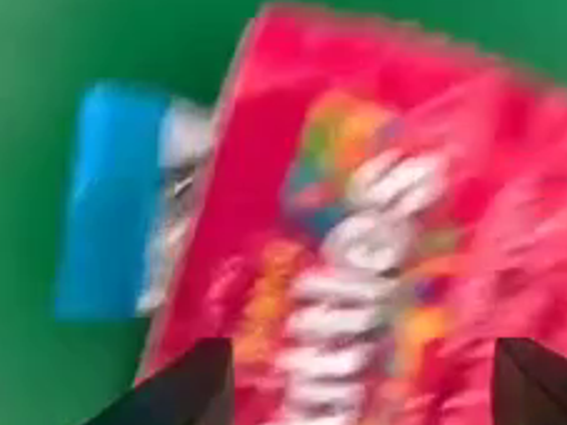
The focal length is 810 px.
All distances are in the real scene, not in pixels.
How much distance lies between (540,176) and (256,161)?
1.67 inches

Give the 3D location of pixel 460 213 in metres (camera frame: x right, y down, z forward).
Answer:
(0.025, 0.000, 0.117)

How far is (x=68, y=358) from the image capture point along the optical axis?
0.127m

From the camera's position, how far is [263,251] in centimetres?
11.1

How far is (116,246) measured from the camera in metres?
0.118

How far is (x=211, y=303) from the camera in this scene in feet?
0.372

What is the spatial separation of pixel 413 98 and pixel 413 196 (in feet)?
0.045

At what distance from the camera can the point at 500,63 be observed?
0.431 feet

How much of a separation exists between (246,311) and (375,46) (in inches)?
1.58

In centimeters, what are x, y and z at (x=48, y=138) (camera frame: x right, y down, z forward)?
(-3.5, -1.1, 12.0)

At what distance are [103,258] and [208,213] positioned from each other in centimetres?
2.0

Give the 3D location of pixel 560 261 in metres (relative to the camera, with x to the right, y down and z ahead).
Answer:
(0.042, 0.007, 0.124)

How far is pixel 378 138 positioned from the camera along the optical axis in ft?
0.359

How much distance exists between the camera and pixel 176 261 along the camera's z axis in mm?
114

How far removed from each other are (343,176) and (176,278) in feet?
0.090

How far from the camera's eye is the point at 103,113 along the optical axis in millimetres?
114

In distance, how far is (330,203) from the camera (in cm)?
11.1

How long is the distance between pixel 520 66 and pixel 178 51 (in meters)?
0.055
